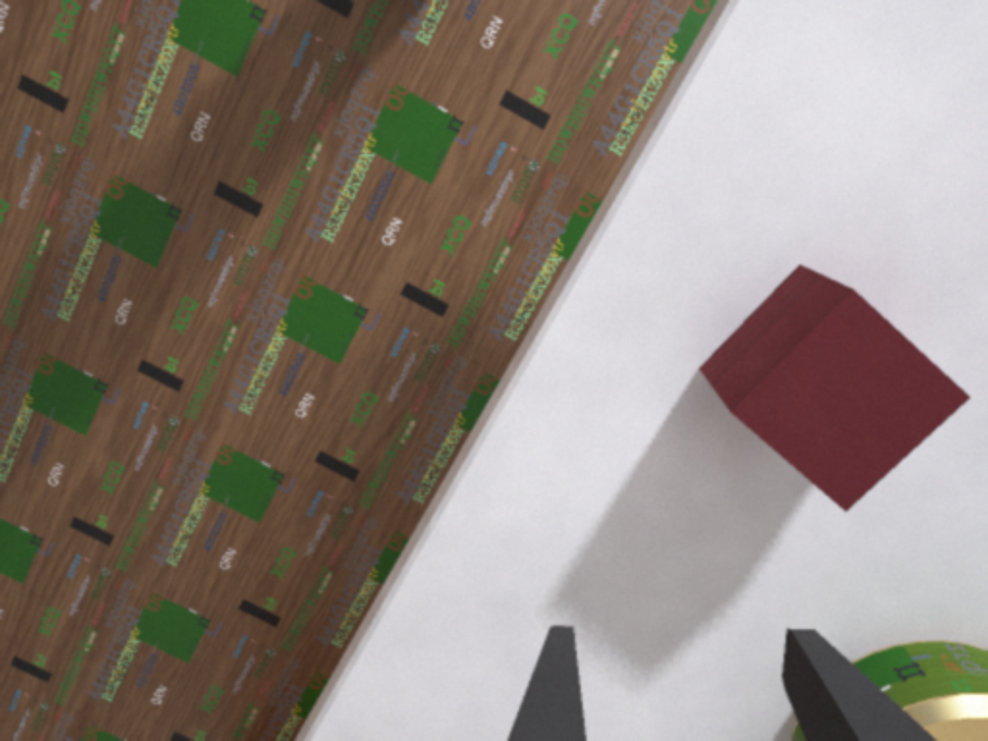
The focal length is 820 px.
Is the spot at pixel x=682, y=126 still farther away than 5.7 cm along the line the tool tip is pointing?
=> yes
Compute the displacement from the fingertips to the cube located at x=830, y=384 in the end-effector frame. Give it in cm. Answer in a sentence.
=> In gripper coordinates, the offset from the fingertips to the cube located at x=830, y=384 is 5.3 cm right, 1.3 cm up and 9.2 cm forward.
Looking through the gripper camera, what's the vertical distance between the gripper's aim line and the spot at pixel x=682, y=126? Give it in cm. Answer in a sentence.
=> In the gripper's frame, the spot at pixel x=682, y=126 sits relative to its pointing line, up or down, at 7.5 cm up.
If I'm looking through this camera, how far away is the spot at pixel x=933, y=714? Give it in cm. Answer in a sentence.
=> The depth at the spot at pixel x=933, y=714 is 23.4 cm.
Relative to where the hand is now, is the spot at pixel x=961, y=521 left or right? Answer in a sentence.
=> With respect to the fingers, the spot at pixel x=961, y=521 is located on the right.
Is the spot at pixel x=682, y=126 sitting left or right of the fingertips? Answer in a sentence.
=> To center on the spot at pixel x=682, y=126, the arm must translate right.
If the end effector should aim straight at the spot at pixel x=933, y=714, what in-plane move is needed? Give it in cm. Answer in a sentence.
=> For the TCP to aim directly at the spot at pixel x=933, y=714, the required in-plane correction is 9.6 cm right and 8.7 cm down.
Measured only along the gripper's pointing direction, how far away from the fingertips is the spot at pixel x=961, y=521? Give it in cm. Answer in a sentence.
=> The spot at pixel x=961, y=521 lies ahead of the gripper tips, along the gripper axis, by 13.3 cm.
